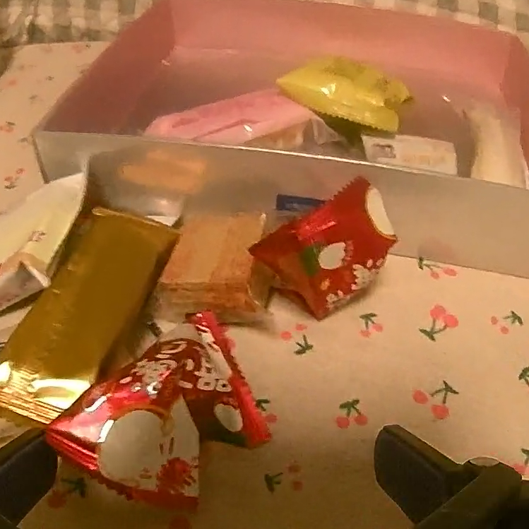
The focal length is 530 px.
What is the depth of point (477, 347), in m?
0.185
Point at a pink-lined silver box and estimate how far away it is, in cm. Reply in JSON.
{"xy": [198, 49], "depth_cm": 35.5}
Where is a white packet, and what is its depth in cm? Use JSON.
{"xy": [5, 263], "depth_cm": 19.9}
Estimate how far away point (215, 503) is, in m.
0.154
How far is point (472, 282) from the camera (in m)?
0.206
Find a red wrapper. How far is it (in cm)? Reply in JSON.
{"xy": [323, 256], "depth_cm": 16.7}
